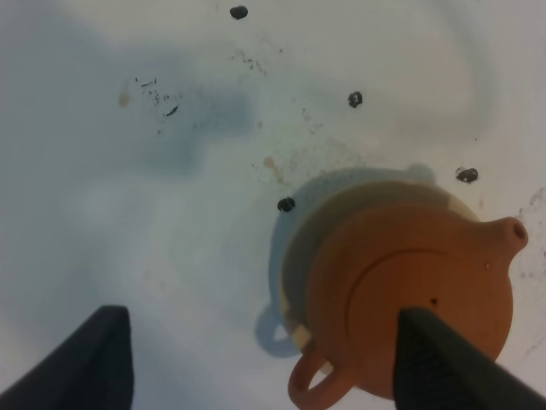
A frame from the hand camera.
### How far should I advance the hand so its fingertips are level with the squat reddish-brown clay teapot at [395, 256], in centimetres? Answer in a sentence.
Depth-wise, along the approach, the squat reddish-brown clay teapot at [395, 256] lies in front of the fingers by 9.7 cm.

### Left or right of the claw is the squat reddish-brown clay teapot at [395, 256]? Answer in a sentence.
For alignment with the squat reddish-brown clay teapot at [395, 256], the direction of travel is right.

